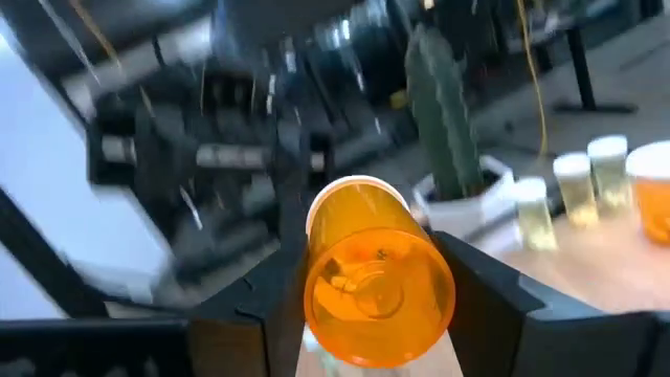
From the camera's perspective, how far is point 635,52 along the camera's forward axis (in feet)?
10.877

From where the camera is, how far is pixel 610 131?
2273mm

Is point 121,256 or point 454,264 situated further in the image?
point 121,256

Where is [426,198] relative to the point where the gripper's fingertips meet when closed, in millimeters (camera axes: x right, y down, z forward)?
(118, -3, 407)

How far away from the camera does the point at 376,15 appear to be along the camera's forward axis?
3347mm

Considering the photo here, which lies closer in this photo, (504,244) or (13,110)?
(504,244)

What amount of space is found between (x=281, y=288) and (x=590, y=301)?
0.840 feet

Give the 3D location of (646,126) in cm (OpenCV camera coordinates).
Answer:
(193.8, -39.5, 213.6)

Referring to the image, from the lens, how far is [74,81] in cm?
287.3

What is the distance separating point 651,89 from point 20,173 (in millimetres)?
4898

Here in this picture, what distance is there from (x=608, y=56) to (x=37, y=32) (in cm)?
538.0

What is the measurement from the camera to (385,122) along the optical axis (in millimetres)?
3636

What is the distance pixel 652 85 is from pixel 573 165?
327.0cm

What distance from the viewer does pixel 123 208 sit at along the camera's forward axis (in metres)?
3.087

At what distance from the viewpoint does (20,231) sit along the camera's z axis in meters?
0.462

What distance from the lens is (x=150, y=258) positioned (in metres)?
3.255

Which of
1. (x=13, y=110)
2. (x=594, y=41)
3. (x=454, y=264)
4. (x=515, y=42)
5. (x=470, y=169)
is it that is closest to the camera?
(x=454, y=264)

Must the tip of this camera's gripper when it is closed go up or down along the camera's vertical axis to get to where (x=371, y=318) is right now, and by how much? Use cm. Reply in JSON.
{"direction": "down", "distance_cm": 1.7}

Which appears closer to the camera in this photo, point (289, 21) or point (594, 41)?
point (289, 21)

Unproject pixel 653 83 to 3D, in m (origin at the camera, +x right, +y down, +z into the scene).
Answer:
(2.413, -0.813, 2.600)

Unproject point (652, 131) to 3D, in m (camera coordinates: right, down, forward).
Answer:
(1.910, -0.349, 2.063)

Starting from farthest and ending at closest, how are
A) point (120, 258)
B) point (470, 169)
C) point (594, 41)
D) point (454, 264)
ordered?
point (594, 41), point (120, 258), point (470, 169), point (454, 264)

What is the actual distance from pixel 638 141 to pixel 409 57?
236.0 centimetres

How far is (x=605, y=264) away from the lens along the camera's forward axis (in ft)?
0.839

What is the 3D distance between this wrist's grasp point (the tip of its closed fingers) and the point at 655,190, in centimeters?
24.0

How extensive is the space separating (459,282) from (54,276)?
0.608 m

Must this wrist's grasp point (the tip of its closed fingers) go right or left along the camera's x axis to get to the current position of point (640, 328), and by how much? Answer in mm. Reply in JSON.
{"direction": "right", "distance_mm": 24}
